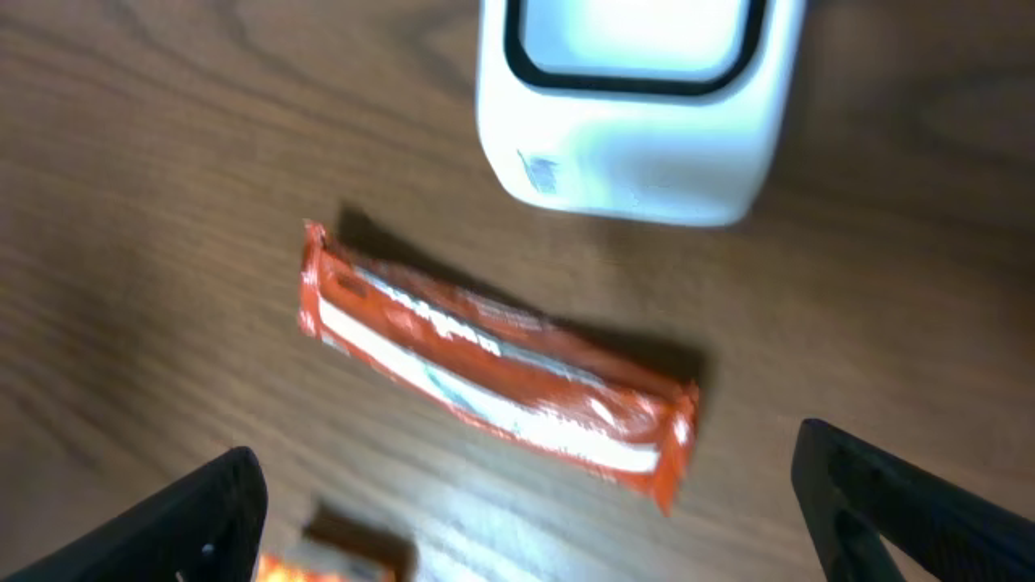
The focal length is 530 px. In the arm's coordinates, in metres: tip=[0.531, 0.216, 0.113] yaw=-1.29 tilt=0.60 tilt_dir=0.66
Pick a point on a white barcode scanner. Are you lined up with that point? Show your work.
White barcode scanner: at (634, 86)
Spot straight below the gripper: (577, 421)
Offset right in the image ~ 0.022 m
Offset up in the image ~ 0.096 m
Image right, in the arm's axes = (cos(yaw), sin(yaw)) = (cos(-1.29), sin(-1.29)) = (0.277, -0.961)
Image up, in the arm's axes = (-sin(yaw), cos(yaw)) = (0.961, 0.277)
Move = offset right * image right + offset up * image up = 0.022 * (0.277, -0.961) + 0.096 * (0.961, 0.277) = (0.098, 0.005) m
Target = tip + move = (0.531, 0.216) + (0.098, 0.005) = (0.629, 0.221) m
Length of the move = sqrt(0.098**2 + 0.005**2) = 0.098 m
Lined up (within 0.02 m)? 0.098 >= 0.02, so no
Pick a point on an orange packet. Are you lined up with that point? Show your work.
Orange packet: at (515, 374)
Spot straight below the gripper: (577, 421)
Offset right in the image ~ -0.023 m
Offset up in the image ~ 0.016 m
Image right, in the arm's axes = (cos(yaw), sin(yaw)) = (cos(-1.29), sin(-1.29)) = (0.277, -0.961)
Image up, in the arm's axes = (-sin(yaw), cos(yaw)) = (0.961, 0.277)
Move = offset right * image right + offset up * image up = -0.023 * (0.277, -0.961) + 0.016 * (0.961, 0.277) = (0.009, 0.027) m
Target = tip + move = (0.531, 0.216) + (0.009, 0.027) = (0.540, 0.243) m
Length of the move = sqrt(0.009**2 + 0.027**2) = 0.028 m
Lined up (within 0.02 m)? 0.028 >= 0.02, so no
